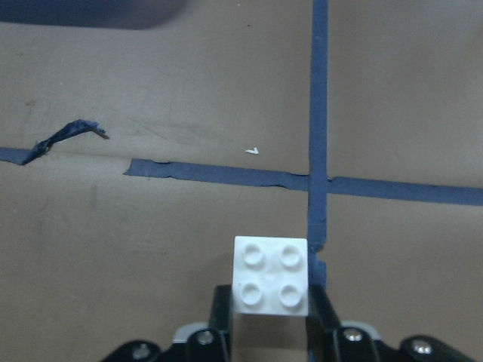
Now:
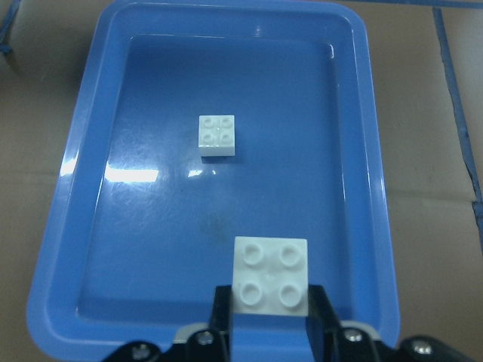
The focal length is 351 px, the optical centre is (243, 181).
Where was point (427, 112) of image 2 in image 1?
out of view
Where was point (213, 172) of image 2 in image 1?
out of view
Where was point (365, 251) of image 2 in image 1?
out of view
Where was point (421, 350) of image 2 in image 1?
on the gripper
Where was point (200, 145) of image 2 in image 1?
out of view
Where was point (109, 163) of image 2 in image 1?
out of view
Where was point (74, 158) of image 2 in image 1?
out of view
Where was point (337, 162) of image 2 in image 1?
out of view
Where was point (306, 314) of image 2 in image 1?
on the gripper
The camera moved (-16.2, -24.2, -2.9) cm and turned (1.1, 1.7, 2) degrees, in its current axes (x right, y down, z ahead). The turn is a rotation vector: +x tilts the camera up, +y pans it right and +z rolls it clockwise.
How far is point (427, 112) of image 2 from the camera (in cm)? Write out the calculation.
Same point in image 1: out of view, so can't triangulate
Depth by eye ≈ 34.6 cm
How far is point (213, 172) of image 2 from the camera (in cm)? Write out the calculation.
Same point in image 1: out of view, so can't triangulate
Depth by eye ≈ 31.8 cm
